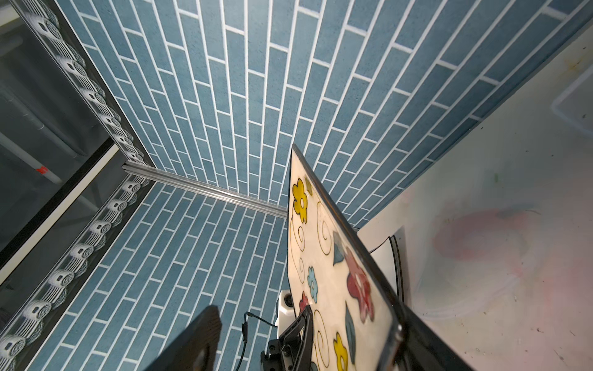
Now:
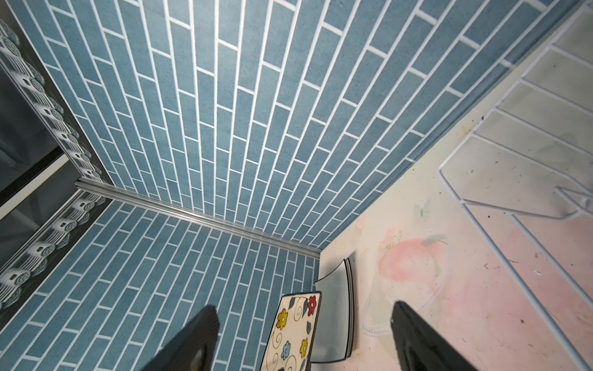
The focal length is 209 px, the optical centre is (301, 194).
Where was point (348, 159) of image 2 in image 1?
[396, 122]
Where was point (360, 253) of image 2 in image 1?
[408, 230]
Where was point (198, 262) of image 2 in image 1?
[235, 239]
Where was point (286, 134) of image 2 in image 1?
[324, 98]
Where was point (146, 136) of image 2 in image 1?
[180, 114]
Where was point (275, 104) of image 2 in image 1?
[312, 61]
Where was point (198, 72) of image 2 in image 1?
[227, 32]
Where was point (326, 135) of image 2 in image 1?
[371, 94]
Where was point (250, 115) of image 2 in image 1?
[284, 78]
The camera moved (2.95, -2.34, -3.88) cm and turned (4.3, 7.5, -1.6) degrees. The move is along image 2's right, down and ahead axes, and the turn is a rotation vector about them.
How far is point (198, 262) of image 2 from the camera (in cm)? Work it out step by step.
Match in image 1: (235, 239)
Lens distortion: small
Without the rotation = (235, 239) rotated by (-4.3, -7.5, 1.6) degrees = (200, 256)
Disparity in y = 256 - 262 = -6 px, too small to triangulate
Depth: about 77.0 cm
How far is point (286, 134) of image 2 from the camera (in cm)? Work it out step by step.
Match in image 1: (324, 98)
Lens distortion: small, but non-square pixels can throw off triangulation
Depth: about 50.6 cm
